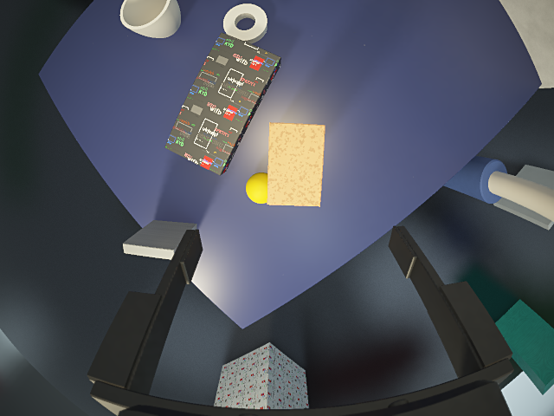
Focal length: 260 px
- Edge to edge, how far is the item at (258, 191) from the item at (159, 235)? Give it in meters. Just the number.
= 0.11
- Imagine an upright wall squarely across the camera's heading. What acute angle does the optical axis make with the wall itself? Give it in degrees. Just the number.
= 16
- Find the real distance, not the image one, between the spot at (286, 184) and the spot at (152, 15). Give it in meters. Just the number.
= 0.39
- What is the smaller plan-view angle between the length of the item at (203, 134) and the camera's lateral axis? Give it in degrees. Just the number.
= 63
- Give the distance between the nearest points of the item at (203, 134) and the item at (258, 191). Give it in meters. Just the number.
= 0.04
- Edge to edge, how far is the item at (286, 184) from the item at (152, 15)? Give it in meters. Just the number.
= 0.23
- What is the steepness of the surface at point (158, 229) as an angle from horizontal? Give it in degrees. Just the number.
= 90
